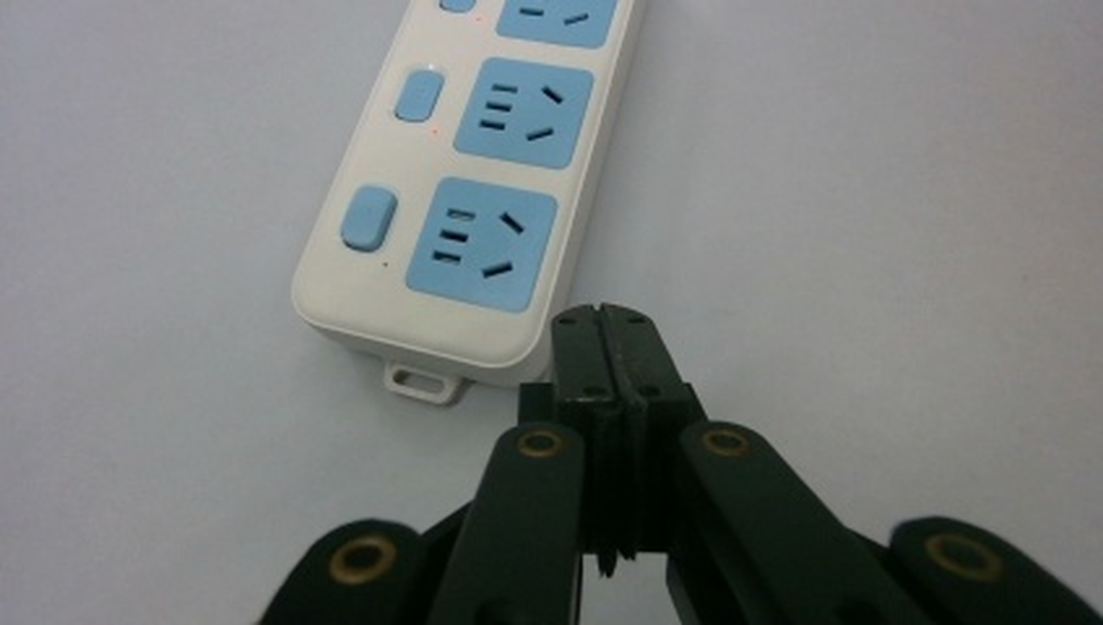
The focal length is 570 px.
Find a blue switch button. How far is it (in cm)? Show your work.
Pixel: (365, 227)
Endpoints: (358, 247), (378, 188)
Size in pixels = sqrt((378 - 358)^2 + (247 - 188)^2) = 62 px
Actual size: about 1.8 cm
Depth = focal length * actual size / size in pixels = 570 * 1.8 / 62 = 16.5 cm
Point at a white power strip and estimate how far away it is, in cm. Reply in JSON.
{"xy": [435, 272], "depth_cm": 14.9}
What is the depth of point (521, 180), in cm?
15.5
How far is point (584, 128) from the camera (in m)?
0.159
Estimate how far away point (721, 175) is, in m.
0.184
